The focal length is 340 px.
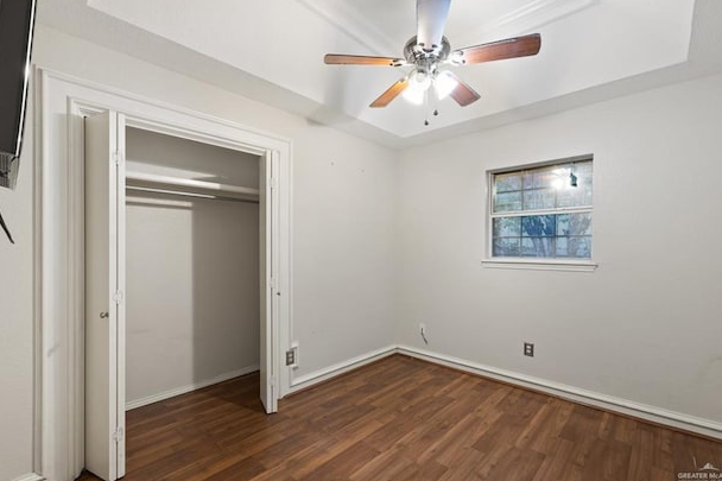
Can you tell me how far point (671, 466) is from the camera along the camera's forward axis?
1964mm

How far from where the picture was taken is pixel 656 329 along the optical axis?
8.06 feet

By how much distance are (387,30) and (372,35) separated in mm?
120

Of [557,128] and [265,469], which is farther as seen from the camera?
[557,128]

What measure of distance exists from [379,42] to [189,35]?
4.48 feet

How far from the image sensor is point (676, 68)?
7.23ft

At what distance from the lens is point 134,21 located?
1841mm

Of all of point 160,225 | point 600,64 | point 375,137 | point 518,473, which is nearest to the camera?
point 518,473

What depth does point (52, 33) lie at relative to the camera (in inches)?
72.6

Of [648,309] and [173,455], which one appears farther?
[648,309]

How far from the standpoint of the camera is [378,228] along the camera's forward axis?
3860mm

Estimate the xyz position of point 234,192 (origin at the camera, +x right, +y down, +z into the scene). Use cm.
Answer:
(-111, -42, 302)

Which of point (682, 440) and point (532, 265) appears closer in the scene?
point (682, 440)

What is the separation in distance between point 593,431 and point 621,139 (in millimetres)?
2147

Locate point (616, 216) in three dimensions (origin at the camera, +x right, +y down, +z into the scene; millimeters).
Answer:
(1984, -185, 2622)

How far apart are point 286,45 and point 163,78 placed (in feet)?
2.75

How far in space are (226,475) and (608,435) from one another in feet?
7.99

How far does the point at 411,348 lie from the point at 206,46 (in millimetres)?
3395

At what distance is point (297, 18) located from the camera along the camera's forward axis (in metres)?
2.29

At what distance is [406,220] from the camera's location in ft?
13.2

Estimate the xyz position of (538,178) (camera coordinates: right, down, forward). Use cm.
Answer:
(165, -58, 316)

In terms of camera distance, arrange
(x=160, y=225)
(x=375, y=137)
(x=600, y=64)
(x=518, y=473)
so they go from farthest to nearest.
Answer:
(x=375, y=137), (x=160, y=225), (x=600, y=64), (x=518, y=473)

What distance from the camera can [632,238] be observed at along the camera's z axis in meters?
2.56
